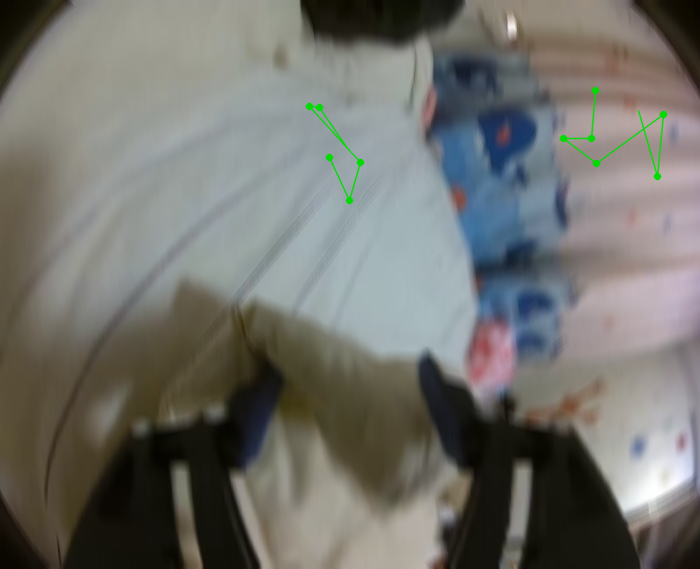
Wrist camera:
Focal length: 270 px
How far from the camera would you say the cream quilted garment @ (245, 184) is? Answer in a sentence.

The cream quilted garment @ (245, 184) appears at a camera distance of 6.2 inches.

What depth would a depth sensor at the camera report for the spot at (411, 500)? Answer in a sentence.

The camera depth at the spot at (411, 500) is 3.1 inches.

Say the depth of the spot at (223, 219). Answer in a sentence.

The spot at (223, 219) sits 5.5 inches from the camera.

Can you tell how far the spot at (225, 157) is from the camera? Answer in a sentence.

The estimated depth of the spot at (225, 157) from the camera is 5.6 inches.

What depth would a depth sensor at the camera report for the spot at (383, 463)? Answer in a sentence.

From the look of it, the spot at (383, 463) is 3.4 inches from the camera.

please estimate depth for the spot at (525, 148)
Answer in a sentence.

The spot at (525, 148) appears at a camera distance of 27.0 inches.

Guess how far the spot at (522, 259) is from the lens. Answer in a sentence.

From where the picture was taken, the spot at (522, 259) is about 40.4 inches away.

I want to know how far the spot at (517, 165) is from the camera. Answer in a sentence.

The spot at (517, 165) appears at a camera distance of 29.1 inches.

